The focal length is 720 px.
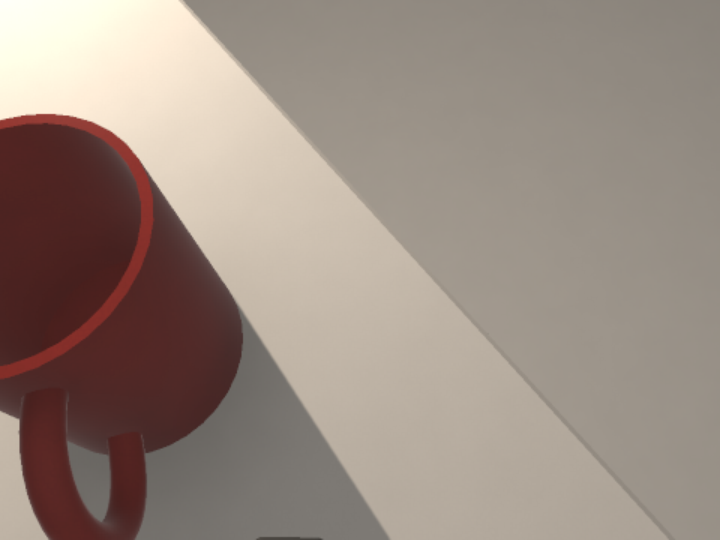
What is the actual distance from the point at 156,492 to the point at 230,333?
0.054 meters

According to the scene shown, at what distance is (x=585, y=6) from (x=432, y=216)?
58.7 centimetres

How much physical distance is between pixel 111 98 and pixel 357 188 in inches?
42.12

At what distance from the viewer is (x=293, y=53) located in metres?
1.518

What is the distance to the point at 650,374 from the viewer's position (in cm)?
114.7

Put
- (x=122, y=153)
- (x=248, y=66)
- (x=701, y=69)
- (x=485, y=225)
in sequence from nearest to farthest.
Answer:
(x=122, y=153), (x=485, y=225), (x=701, y=69), (x=248, y=66)

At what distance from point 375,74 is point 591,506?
1.346 m

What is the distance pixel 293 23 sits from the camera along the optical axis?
155.5cm

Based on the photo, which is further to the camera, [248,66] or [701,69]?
[248,66]

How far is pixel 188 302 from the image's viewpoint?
193 millimetres

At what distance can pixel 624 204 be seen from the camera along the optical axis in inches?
50.44

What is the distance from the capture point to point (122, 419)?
199mm

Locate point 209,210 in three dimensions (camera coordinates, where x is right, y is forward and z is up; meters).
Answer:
(-0.056, 0.268, 0.022)

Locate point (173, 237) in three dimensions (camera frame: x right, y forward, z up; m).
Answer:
(-0.047, 0.184, 0.008)

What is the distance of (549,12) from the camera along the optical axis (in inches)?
58.64

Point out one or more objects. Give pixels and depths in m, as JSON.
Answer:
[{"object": "mug", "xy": [38, 272], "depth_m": 0.236}]

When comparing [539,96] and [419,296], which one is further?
[539,96]

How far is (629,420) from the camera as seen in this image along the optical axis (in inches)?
44.10
